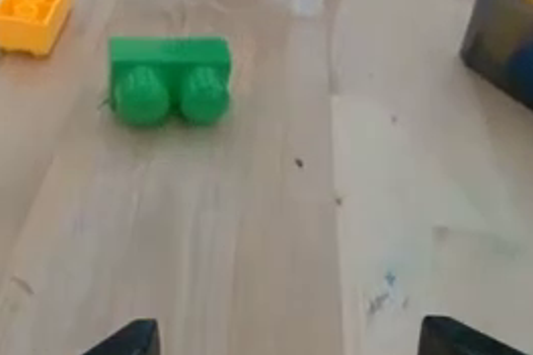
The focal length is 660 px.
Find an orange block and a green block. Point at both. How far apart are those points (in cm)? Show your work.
Orange block: pixel (33, 5), depth ≈ 37.1 cm
Green block: pixel (169, 72), depth ≈ 33.3 cm
Offset in the image plane ≈ 9.3 cm
Depth offset = 37.1 - 33.3 = 3.8 cm
Distance = √(offset in the image plane² + depth offset²) = √(9.3² + 3.8²) = 10.0 cm
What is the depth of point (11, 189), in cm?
29.9
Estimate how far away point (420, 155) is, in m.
0.359
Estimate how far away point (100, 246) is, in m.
0.283
